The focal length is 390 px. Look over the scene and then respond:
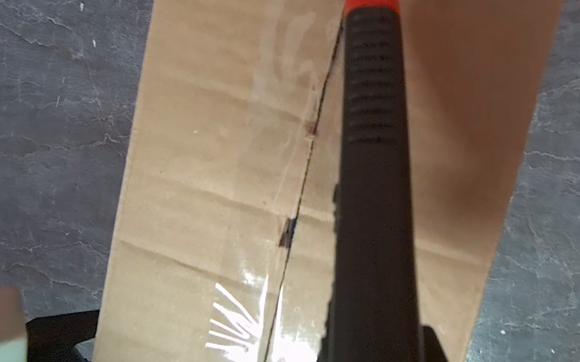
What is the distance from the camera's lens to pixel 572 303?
0.258m

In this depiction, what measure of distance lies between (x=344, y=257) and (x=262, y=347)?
0.098 metres

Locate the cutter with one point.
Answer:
[370,132]

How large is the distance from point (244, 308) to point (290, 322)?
0.017 m

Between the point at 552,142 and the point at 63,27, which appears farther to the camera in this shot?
the point at 63,27

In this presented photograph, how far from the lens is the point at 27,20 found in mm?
364

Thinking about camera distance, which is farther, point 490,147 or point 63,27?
point 63,27

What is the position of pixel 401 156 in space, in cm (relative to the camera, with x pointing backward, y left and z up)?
(-6.5, -2.0, 0.4)

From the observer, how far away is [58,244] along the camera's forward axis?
1.294 ft

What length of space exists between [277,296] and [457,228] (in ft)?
0.215

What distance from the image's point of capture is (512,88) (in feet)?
0.345

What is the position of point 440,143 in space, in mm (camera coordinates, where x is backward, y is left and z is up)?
(-115, -48, 11)

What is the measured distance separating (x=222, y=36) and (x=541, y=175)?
23.7cm

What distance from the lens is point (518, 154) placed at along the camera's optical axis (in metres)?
0.108

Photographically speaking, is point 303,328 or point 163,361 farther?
point 163,361

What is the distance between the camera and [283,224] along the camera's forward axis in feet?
0.451

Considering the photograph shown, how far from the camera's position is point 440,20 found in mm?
108

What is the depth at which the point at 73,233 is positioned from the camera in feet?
1.271
